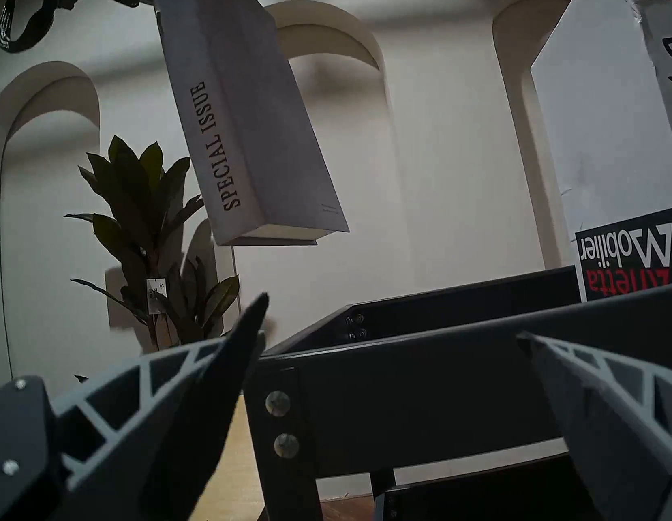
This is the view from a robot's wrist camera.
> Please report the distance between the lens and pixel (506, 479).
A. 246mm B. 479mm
B
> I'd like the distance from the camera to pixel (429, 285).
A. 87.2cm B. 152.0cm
B
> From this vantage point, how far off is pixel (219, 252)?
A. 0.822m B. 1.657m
B
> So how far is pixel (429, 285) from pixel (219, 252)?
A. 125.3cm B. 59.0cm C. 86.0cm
C
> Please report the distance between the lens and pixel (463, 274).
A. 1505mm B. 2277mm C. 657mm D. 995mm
A
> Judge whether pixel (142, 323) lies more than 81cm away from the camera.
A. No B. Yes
B
